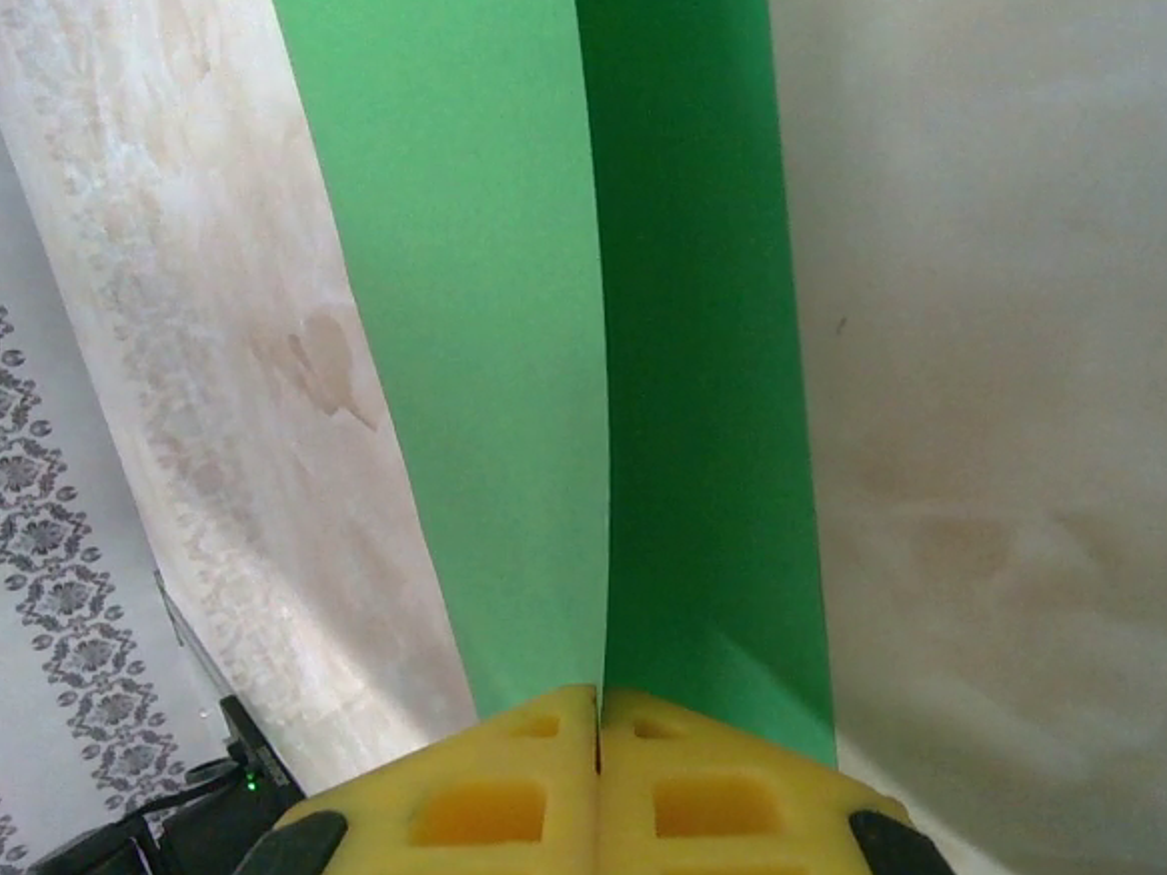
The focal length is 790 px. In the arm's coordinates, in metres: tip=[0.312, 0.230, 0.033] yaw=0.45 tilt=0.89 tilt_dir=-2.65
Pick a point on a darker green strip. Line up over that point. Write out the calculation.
Darker green strip: pixel (715, 627)
Spot straight below the gripper: (712, 651)
Offset right in the image ≈ 0.000 m
Offset up in the image ≈ 0.004 m
Image right, in the arm's axes = (cos(yaw), sin(yaw)) = (cos(0.45), sin(0.45)) = (0.900, 0.435)
Image up, in the arm's axes = (-sin(yaw), cos(yaw)) = (-0.435, 0.900)
Move = offset right * image right + offset up * image up = 0.000 * (0.900, 0.435) + 0.004 * (-0.435, 0.900) = (-0.002, 0.004) m
New position = tip + move = (0.312, 0.230) + (-0.002, 0.004) = (0.310, 0.234) m
Distance to move = sqrt((-0.002)^2 + 0.004^2) = 0.004 m
Lined up already (within 0.02 m)? 0.004 < 0.02, so yes
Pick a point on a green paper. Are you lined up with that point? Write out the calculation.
Green paper: pixel (435, 53)
Spot straight below the gripper: (712, 651)
Offset right in the image ≈ -0.058 m
Offset up in the image ≈ 0.070 m
Image right, in the arm's axes = (cos(yaw), sin(yaw)) = (cos(0.45), sin(0.45)) = (0.900, 0.435)
Image up, in the arm's axes = (-sin(yaw), cos(yaw)) = (-0.435, 0.900)
Move = offset right * image right + offset up * image up = -0.058 * (0.900, 0.435) + 0.070 * (-0.435, 0.900) = (-0.083, 0.038) m
New position = tip + move = (0.312, 0.230) + (-0.083, 0.038) = (0.229, 0.268) m
Distance to move = sqrt((-0.083)^2 + 0.038^2) = 0.091 m
Lined up (within 0.02 m)? 0.091 >= 0.02, so no
